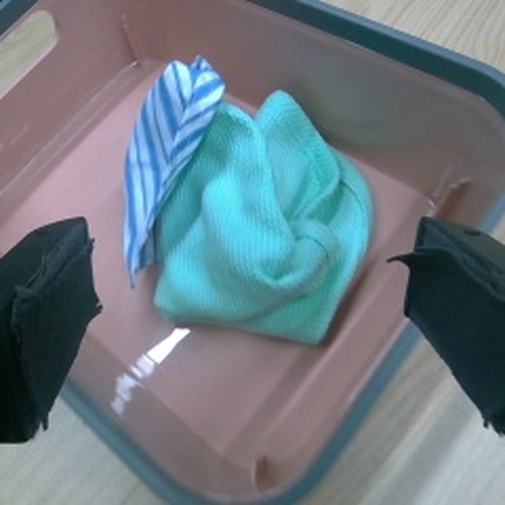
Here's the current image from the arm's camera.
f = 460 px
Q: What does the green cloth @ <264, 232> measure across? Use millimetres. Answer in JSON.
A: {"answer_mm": 102}
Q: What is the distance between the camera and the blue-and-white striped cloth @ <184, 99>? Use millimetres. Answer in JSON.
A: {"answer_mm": 230}
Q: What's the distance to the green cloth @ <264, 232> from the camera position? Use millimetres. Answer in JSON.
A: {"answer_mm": 220}
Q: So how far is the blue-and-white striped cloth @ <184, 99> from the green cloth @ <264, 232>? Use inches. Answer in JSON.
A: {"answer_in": 3.1}
